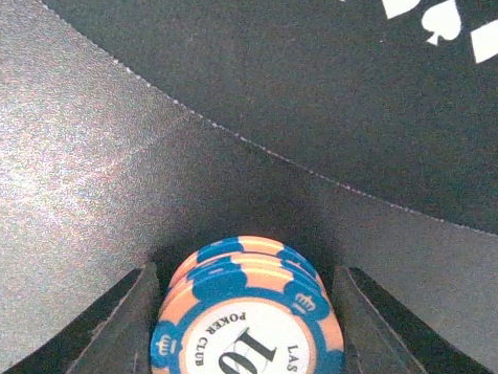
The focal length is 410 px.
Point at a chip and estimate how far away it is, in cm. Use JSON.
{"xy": [249, 329], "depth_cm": 8.0}
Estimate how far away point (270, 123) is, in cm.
8.9
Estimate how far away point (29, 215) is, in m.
0.094
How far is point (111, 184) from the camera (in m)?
0.093
